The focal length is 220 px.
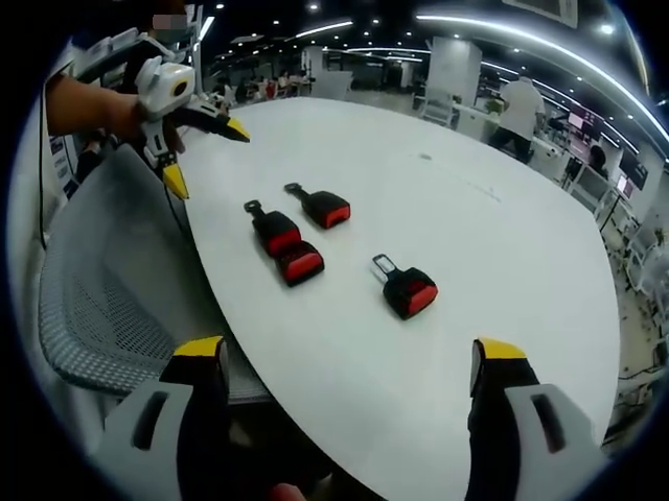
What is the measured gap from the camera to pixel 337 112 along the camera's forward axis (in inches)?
39.44

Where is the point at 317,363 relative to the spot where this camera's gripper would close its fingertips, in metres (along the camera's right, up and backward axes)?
(-0.027, -0.050, -0.072)

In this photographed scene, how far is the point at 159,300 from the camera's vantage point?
0.227m

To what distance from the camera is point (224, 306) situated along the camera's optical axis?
23.3cm

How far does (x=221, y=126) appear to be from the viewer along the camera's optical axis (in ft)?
0.721

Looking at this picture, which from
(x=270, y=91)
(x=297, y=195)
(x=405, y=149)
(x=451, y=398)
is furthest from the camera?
(x=270, y=91)

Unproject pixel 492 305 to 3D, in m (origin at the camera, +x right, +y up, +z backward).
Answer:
(0.214, -0.077, -0.252)

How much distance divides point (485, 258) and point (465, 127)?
3392 millimetres

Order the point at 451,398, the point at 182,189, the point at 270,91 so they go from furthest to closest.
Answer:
1. the point at 270,91
2. the point at 182,189
3. the point at 451,398

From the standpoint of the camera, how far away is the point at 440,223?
0.379m

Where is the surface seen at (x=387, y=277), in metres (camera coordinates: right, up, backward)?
(0.056, -0.032, -0.263)

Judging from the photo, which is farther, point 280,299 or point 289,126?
point 289,126

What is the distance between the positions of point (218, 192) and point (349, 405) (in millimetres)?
452

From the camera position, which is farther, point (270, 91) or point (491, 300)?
point (270, 91)

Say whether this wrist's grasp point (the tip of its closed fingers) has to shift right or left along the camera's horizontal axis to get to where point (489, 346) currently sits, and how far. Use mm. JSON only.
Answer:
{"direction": "right", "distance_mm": 69}

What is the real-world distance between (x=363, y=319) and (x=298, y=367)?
0.088 m

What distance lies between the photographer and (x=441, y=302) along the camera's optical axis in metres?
0.256

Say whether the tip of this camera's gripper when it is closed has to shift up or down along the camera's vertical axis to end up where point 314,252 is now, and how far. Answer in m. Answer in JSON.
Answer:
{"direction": "up", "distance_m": 0.060}

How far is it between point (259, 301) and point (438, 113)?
3.983 metres

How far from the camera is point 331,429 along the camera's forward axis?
0.149m

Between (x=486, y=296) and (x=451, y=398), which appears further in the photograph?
(x=486, y=296)

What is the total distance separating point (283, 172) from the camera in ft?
1.542

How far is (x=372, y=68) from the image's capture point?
3748 mm

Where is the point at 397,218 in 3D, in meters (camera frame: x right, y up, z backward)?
(0.099, 0.056, -0.378)

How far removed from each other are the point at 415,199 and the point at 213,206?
0.409m

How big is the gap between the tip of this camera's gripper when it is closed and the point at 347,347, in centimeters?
9.5

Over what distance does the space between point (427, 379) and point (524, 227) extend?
478mm
